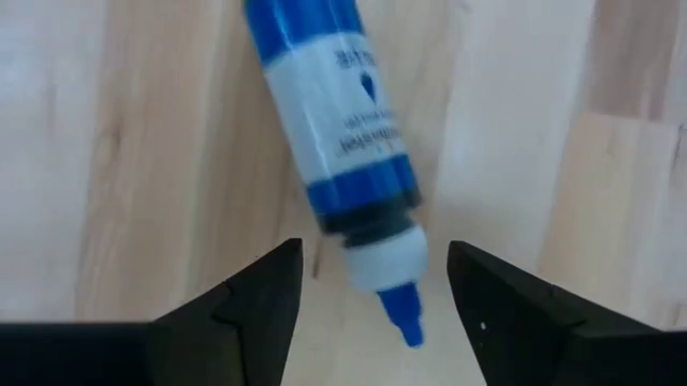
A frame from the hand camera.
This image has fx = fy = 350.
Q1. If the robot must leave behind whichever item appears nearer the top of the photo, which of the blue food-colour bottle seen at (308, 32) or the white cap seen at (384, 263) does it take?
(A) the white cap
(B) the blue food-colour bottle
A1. (A)

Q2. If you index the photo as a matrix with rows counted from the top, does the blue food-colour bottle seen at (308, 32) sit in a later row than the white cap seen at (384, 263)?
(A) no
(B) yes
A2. (A)

